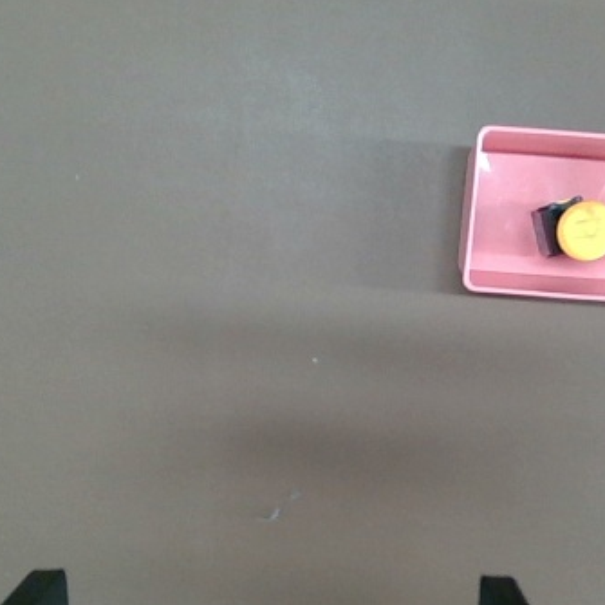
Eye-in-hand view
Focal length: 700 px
(1) Would pushing the yellow button at [587, 226] toward the gripper mean moving it rightward in the camera's view?
Solution: no
(2) Which of the gripper's sides, right or left, faces the yellow button at [587, 226] from the wrist camera's view?
Solution: right
